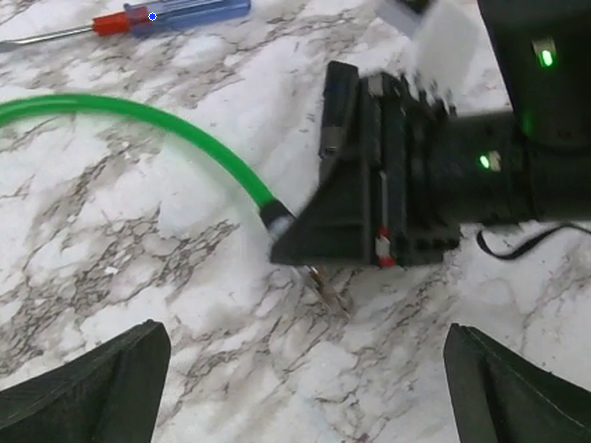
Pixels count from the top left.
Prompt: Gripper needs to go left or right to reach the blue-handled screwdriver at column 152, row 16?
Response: left

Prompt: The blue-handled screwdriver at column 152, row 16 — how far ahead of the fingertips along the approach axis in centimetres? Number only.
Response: 32.1

